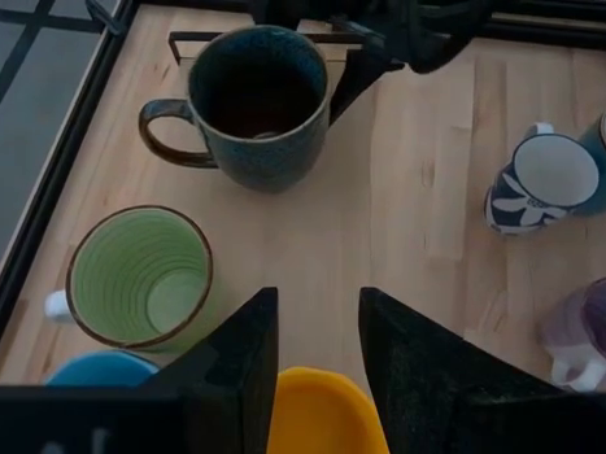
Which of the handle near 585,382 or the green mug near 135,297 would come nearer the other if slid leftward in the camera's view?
The handle.
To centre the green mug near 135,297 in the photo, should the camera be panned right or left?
Left.
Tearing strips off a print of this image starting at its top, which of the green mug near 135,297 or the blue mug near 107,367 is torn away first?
The green mug.
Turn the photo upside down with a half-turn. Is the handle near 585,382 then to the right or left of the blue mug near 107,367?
Left.
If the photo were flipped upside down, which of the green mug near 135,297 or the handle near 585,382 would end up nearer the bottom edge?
The green mug.
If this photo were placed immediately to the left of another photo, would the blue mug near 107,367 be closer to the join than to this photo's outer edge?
No.
